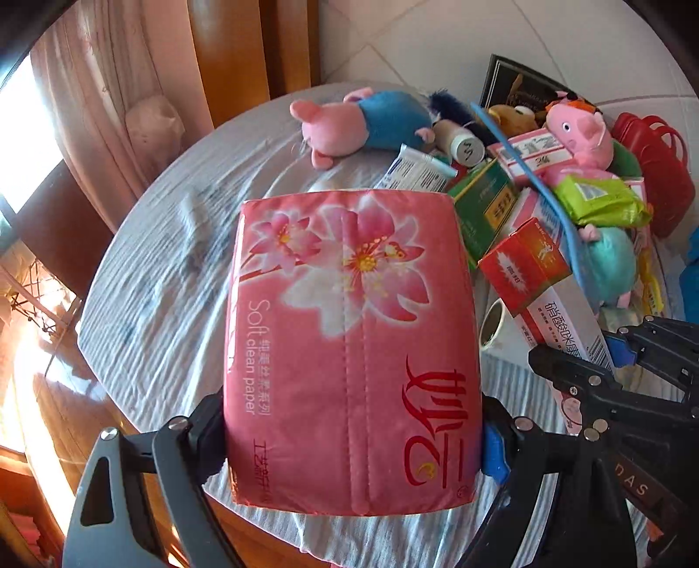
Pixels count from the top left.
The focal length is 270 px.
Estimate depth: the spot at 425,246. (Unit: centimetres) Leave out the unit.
9.1
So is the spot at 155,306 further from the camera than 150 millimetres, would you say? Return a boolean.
true
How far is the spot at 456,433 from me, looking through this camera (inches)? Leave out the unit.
2.9
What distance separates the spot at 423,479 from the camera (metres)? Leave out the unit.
0.068
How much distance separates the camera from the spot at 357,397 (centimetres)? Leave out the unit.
7.8
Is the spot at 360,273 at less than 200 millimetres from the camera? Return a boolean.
true
